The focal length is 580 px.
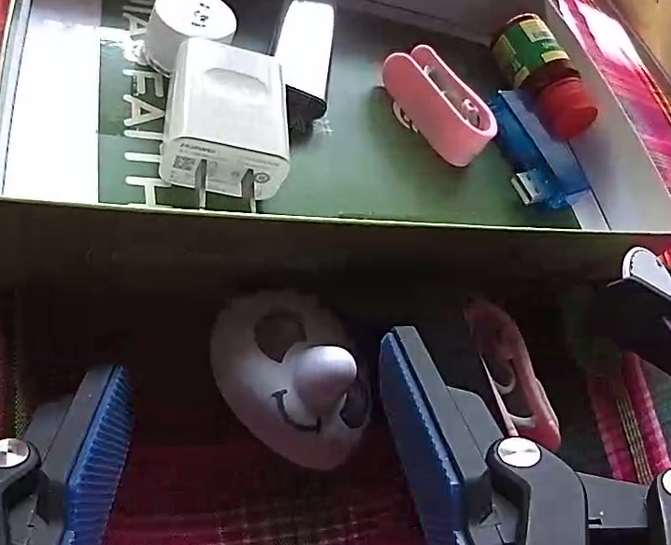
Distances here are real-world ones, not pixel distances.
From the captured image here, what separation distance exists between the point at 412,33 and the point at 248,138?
140mm

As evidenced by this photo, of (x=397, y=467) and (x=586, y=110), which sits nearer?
(x=397, y=467)

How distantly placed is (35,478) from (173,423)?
5.2 centimetres

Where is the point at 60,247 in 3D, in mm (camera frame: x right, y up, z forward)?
(-55, 4, 106)

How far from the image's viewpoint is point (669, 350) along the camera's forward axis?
14.2cm

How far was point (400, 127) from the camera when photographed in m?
0.207

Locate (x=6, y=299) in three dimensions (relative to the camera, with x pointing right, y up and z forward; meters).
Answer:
(-0.074, -0.008, 0.116)

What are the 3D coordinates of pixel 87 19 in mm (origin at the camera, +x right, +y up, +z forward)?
(-82, 83, 165)

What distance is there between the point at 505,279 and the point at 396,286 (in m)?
0.050

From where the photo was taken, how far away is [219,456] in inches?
4.95

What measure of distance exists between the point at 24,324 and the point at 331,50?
139 millimetres

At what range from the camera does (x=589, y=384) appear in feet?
0.629

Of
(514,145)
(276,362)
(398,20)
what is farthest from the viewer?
(398,20)

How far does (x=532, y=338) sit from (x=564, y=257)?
0.029m

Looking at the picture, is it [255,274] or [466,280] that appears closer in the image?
[255,274]

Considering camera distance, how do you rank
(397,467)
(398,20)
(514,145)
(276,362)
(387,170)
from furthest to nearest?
(398,20)
(514,145)
(387,170)
(397,467)
(276,362)

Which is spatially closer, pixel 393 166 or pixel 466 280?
pixel 466 280

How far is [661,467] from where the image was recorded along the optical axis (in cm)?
18.9

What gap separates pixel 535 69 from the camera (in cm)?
23.7

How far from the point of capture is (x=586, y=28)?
14.99 inches

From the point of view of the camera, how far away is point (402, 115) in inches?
8.31

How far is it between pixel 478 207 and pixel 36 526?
0.178 meters

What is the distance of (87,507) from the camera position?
0.075m
